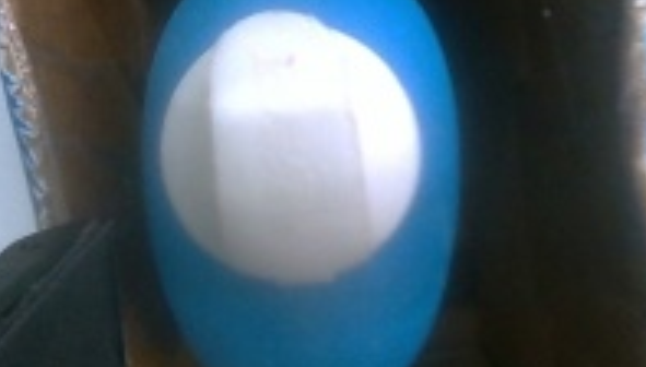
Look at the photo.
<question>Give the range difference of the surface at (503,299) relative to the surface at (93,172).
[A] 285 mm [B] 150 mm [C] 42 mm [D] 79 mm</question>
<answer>D</answer>
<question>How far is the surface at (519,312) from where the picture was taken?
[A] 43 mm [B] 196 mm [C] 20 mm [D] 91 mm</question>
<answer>B</answer>
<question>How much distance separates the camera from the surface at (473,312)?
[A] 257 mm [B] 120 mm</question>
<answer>A</answer>
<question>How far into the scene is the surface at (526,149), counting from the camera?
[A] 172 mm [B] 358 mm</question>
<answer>A</answer>
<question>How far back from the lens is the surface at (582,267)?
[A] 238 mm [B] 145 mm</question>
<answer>B</answer>
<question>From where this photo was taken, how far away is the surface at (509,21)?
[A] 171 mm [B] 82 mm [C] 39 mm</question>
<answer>A</answer>
